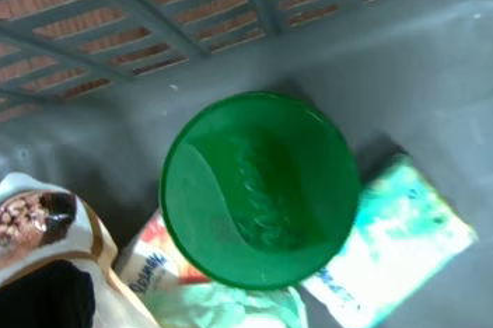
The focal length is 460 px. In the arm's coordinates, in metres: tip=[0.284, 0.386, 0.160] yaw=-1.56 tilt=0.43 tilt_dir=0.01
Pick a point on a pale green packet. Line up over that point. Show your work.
Pale green packet: at (408, 237)
Spot straight below the gripper: (299, 226)
Error right in the picture ≈ 0.050 m
Error up in the picture ≈ -0.018 m
Picture right, in the arm's axes = (cos(yaw), sin(yaw)) = (cos(-1.56), sin(-1.56)) = (0.011, -1.000)
Picture up, in the arm's axes = (-sin(yaw), cos(yaw)) = (1.000, 0.011)
Move = error right × picture right + error up × picture up = 0.050 × (0.011, -1.000) + (-0.018) × (1.000, 0.011) = (-0.017, -0.050) m
Target = tip + move = (0.284, 0.386) + (-0.017, -0.050) = (0.267, 0.336) m
Length of the move = √((-0.017)² + (-0.050)²) = 0.053 m
Lined up to begin with (within 0.02 m)? 0.053 ≥ 0.02, so no
